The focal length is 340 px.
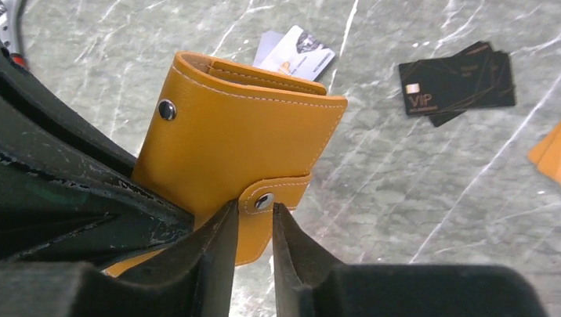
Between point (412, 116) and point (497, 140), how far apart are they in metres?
0.08

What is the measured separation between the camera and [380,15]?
357 millimetres

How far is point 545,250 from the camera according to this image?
1.009ft

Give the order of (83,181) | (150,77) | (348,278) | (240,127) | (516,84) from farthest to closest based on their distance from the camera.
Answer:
(150,77) → (516,84) → (240,127) → (83,181) → (348,278)

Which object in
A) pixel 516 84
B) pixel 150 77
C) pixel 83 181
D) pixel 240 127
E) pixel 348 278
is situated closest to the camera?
pixel 348 278

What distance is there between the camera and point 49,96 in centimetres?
9.7

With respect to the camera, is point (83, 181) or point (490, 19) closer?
point (83, 181)

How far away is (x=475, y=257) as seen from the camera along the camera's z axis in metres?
0.31

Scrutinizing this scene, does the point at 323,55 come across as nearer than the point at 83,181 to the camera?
No

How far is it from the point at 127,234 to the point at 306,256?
67 mm

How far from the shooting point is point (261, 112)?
4.42 inches

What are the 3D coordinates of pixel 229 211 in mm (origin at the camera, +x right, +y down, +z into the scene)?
(-20, 20, 129)

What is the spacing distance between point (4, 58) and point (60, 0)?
16.00 inches

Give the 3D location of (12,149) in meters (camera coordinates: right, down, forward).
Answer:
(-0.056, -0.002, 0.069)

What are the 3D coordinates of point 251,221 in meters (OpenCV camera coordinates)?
(-0.013, 0.029, 0.153)

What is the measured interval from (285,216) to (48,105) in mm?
81

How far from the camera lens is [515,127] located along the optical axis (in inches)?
12.86

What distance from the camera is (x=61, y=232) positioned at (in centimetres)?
9.8

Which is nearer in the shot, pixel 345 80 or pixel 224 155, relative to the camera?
pixel 224 155

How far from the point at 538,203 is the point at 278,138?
305mm

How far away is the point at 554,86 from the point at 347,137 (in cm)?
19.7

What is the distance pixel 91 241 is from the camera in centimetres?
10.9

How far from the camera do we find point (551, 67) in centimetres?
33.2
